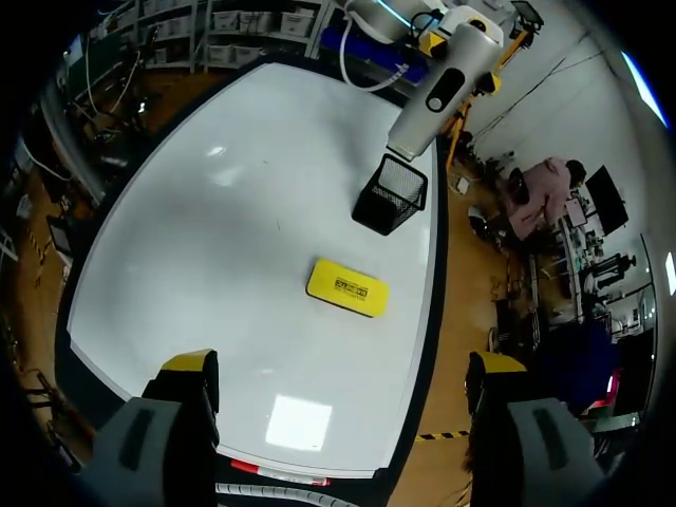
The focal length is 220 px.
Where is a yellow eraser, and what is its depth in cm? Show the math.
Pixel: (343, 287)
Edge pixels: (312, 274), (386, 304)
Size in pixels = √((386 - 312)² + (304 - 274)²) = 80 px
True size ≈ 10.9 cm
Distance from the camera = focal length · true size / size in pixels = 220 · 10.9 / 80 = 30.0 cm
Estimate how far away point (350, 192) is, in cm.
37.7
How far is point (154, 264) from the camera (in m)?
0.234
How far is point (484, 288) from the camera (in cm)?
152.4
